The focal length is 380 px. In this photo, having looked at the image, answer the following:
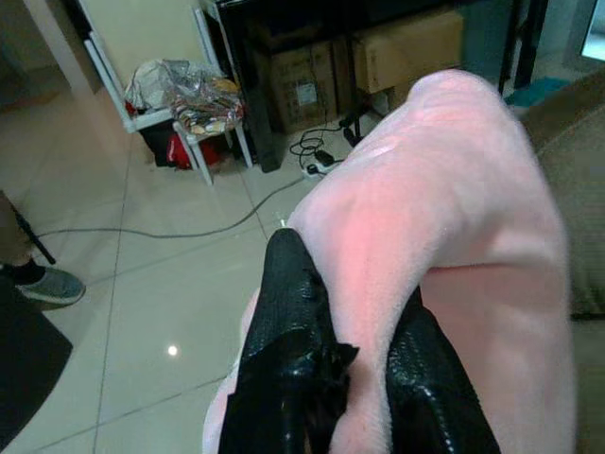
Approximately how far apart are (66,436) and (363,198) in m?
1.187

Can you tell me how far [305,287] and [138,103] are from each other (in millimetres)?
1993

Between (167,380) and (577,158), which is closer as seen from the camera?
(577,158)

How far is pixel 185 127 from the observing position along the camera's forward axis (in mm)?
1552

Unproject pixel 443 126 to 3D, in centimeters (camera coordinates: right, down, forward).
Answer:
(4.9, -3.4, 13.6)

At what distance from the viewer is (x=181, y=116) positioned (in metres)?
1.537

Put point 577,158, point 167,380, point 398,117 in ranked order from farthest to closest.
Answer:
point 167,380 → point 577,158 → point 398,117

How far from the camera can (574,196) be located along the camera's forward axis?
456 mm

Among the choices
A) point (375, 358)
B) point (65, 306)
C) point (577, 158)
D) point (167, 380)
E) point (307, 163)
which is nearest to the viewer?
point (375, 358)

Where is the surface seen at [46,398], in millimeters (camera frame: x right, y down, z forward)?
(-697, 472, 1044)

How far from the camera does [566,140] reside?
45.0 cm

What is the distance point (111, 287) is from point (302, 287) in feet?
4.724

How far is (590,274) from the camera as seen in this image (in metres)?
0.492

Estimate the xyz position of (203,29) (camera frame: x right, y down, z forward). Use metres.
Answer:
(-0.435, -0.838, 1.659)

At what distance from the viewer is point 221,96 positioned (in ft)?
4.963

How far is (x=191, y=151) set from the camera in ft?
5.785

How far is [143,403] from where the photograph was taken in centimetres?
97.7

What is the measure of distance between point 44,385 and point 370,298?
1.284 meters

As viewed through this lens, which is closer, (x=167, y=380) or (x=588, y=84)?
(x=588, y=84)

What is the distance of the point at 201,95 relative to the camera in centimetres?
147.7

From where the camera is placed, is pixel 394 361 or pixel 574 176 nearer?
pixel 394 361

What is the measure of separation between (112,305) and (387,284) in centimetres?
137.9

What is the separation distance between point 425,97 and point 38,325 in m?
1.216
